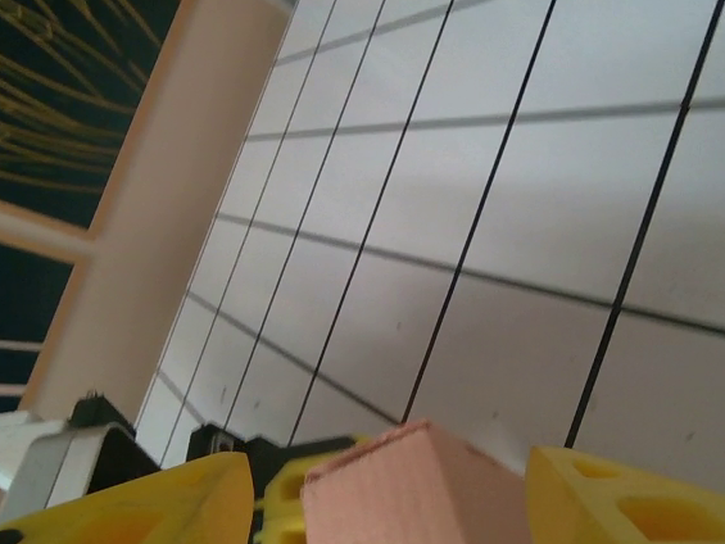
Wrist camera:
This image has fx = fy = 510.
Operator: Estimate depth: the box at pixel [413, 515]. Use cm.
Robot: 11.1 cm
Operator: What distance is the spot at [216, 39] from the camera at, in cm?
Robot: 66.4 cm
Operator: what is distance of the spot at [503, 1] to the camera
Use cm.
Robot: 35.3 cm
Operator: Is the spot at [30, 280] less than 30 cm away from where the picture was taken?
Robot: No
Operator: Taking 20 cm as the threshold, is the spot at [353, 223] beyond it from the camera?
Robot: Yes
